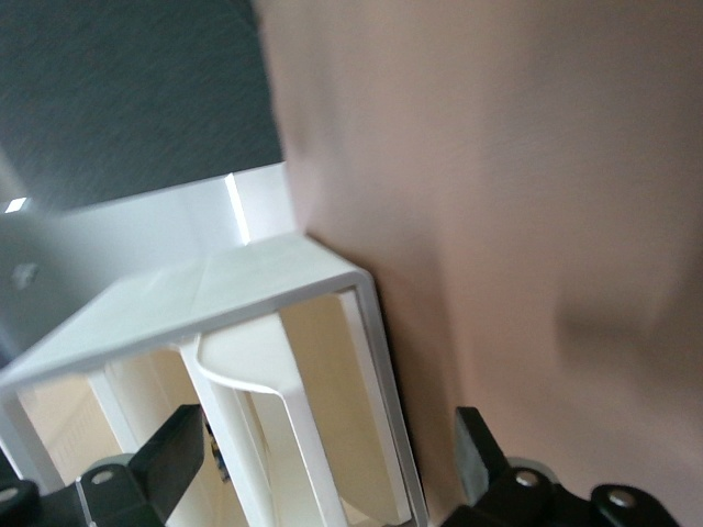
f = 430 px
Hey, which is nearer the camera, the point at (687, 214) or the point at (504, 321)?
The point at (687, 214).
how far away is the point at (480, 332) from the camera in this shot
0.200 m.
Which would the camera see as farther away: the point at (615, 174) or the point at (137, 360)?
The point at (137, 360).
